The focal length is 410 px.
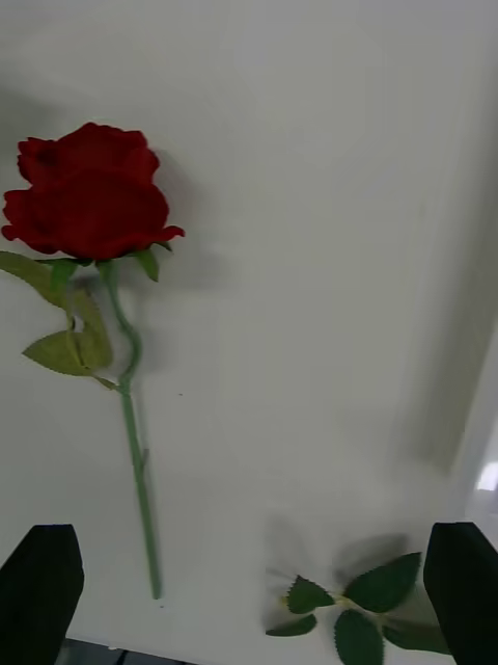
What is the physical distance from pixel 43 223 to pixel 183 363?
0.367 feet

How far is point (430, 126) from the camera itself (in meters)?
0.21

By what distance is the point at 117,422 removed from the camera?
0.28 metres

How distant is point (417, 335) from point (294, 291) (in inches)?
2.92

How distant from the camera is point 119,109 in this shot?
0.23 meters

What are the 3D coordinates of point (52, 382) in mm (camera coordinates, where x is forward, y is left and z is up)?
(279, 131, -34)

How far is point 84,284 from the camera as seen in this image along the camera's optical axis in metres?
0.26

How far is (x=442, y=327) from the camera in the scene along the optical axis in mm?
228

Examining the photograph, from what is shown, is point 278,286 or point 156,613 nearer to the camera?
point 278,286

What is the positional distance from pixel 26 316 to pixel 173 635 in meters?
0.26

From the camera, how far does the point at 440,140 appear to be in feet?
0.69

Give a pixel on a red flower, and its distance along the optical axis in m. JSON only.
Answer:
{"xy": [92, 192], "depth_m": 0.191}

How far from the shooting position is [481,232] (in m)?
0.21

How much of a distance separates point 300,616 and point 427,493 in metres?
0.13

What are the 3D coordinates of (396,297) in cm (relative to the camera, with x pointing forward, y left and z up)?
(22.9, -8.6, 2.0)

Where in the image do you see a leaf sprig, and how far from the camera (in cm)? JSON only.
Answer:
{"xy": [359, 607], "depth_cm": 27.2}

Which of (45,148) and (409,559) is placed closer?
(45,148)

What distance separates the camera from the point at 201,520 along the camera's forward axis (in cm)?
28.1
